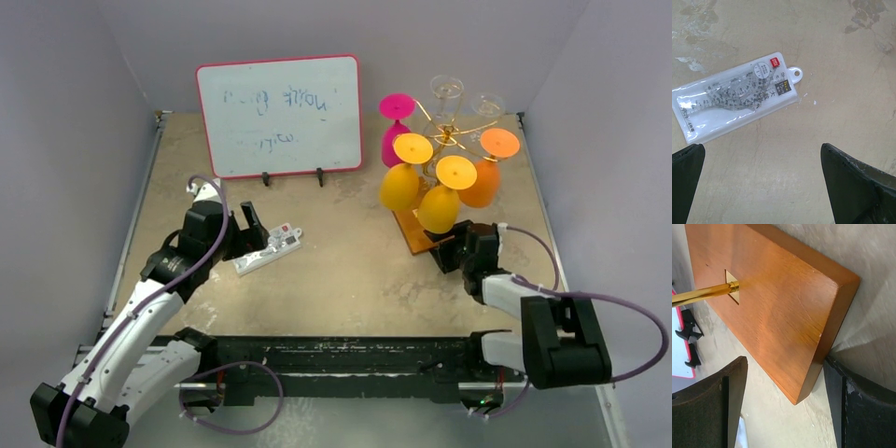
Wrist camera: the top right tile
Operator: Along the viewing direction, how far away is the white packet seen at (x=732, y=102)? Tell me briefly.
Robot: The camera is separated from the white packet seen at (x=732, y=102) by 28.7 centimeters.
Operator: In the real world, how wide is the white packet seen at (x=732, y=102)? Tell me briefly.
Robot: To fit around the white packet seen at (x=732, y=102), the fingers should spread 8.2 centimeters.
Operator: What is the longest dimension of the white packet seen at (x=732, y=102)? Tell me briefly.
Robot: The real-world length of the white packet seen at (x=732, y=102) comes to approximately 19.3 centimeters.
